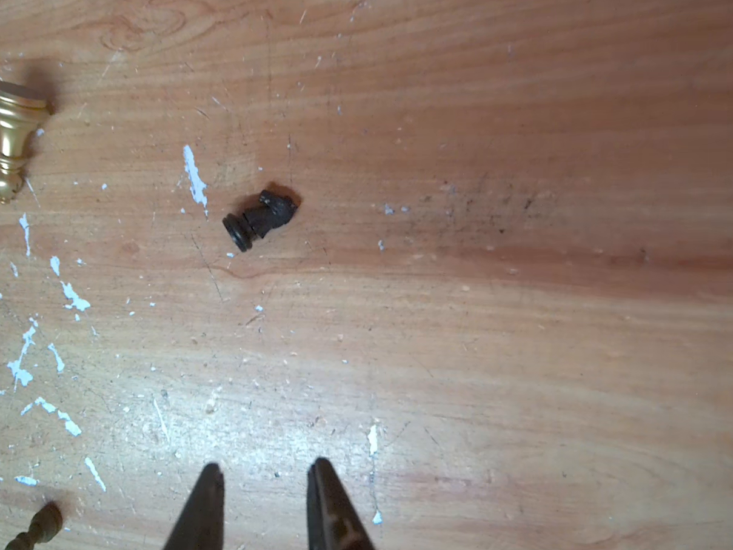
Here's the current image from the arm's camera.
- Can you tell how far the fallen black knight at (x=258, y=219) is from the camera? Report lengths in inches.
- 6.8in
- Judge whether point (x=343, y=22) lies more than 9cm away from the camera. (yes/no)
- yes
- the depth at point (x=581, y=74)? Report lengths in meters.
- 0.177m
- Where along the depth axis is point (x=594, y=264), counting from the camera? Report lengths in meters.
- 0.185m
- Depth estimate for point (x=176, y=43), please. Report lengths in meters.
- 0.175m
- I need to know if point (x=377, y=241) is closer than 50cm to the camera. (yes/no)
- yes
